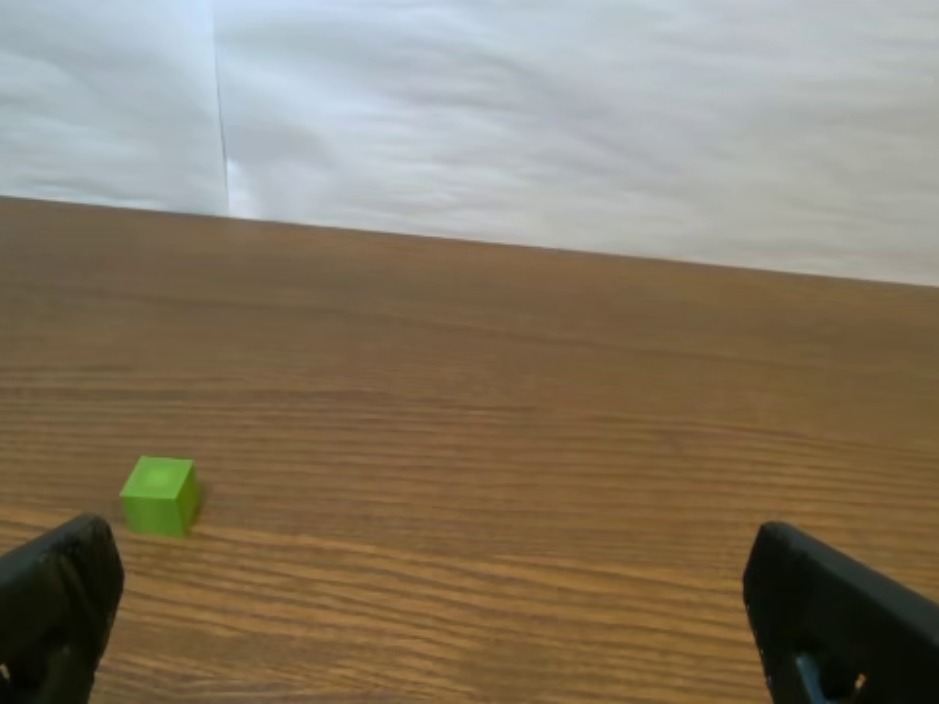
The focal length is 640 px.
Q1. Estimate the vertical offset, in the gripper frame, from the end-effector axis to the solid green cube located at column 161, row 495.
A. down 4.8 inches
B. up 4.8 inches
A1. A.

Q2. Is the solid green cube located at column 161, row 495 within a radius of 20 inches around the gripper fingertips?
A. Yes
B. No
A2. A.

